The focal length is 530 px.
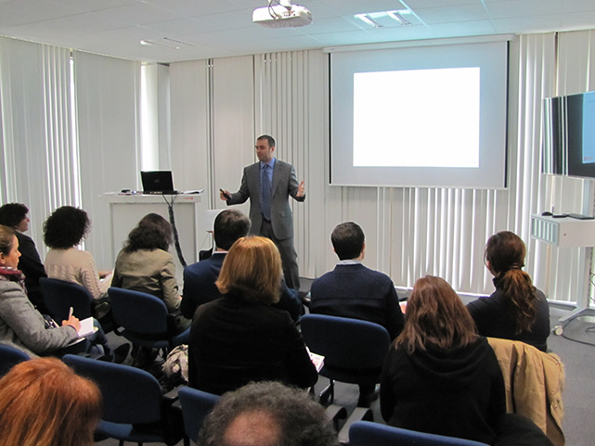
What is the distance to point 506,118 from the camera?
556cm

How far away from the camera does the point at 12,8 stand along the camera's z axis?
4554mm

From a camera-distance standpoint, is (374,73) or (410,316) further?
(374,73)

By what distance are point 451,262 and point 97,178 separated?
460cm

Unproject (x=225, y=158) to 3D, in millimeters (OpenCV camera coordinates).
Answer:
(-992, -892, 7263)

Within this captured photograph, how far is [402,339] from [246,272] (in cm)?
66

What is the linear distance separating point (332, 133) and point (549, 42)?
250cm

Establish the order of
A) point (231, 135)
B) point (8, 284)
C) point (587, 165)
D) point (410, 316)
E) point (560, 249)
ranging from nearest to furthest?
point (410, 316), point (8, 284), point (587, 165), point (560, 249), point (231, 135)

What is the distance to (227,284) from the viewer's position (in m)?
2.15

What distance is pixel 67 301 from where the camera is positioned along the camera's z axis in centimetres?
351

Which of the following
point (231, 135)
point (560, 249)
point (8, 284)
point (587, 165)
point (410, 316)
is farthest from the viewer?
point (231, 135)

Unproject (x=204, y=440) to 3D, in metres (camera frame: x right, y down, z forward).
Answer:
(-0.14, 0.33, 0.80)

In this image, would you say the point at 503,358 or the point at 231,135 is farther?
the point at 231,135

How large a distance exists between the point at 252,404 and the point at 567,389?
3510 millimetres

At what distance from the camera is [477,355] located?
1.78 m

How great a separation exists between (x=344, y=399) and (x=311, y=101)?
13.4ft

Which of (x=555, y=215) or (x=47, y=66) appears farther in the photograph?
(x=47, y=66)

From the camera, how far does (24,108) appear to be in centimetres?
603

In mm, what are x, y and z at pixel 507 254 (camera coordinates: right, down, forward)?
(1127, 169, 2827)

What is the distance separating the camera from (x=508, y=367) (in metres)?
2.04

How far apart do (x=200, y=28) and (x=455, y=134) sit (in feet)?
9.64

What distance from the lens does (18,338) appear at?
255 cm

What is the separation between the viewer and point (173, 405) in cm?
225
